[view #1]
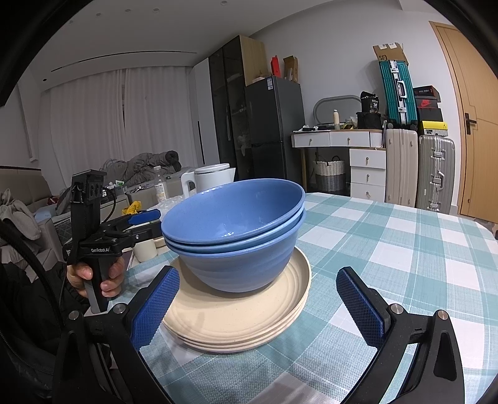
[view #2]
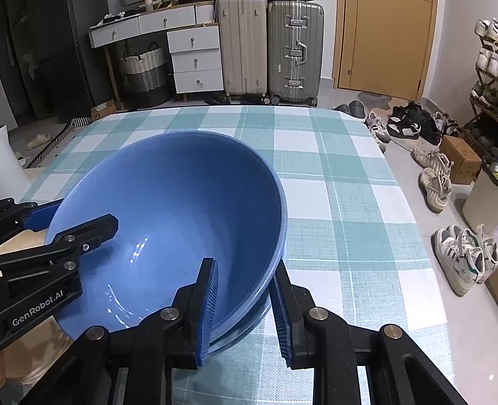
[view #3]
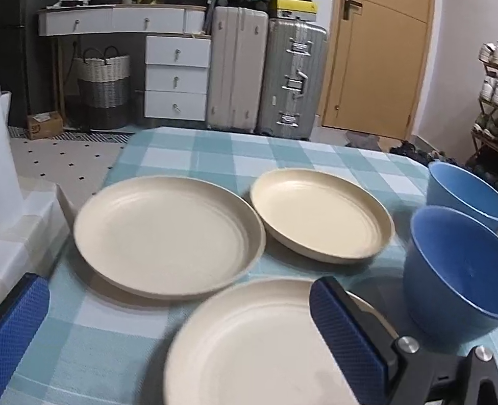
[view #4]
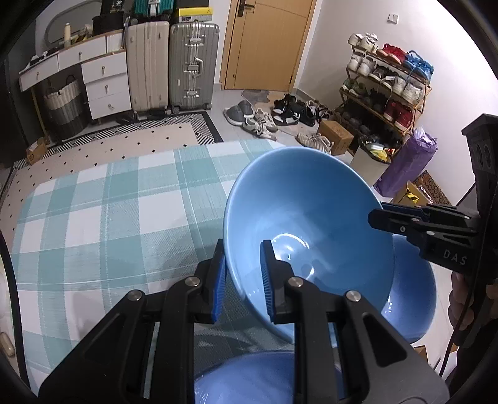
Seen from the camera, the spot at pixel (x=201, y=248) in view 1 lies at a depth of 17cm.
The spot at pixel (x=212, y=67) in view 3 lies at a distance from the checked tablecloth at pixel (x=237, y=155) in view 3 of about 144cm.
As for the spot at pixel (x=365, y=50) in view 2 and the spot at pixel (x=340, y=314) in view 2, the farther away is the spot at pixel (x=365, y=50) in view 2.
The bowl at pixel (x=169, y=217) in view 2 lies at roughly 22cm from the camera.
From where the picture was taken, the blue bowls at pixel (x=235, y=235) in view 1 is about 16cm away.
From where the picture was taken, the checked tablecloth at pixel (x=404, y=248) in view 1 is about 31cm away.
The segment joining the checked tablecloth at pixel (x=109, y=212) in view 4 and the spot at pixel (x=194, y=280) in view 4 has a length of 31cm.
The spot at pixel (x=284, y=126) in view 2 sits 53cm from the camera.
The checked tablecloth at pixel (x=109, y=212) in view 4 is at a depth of 29cm.
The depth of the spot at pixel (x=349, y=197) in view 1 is 64cm.
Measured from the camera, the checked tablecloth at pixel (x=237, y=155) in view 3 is 54cm away.
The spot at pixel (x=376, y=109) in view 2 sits 194cm from the camera.
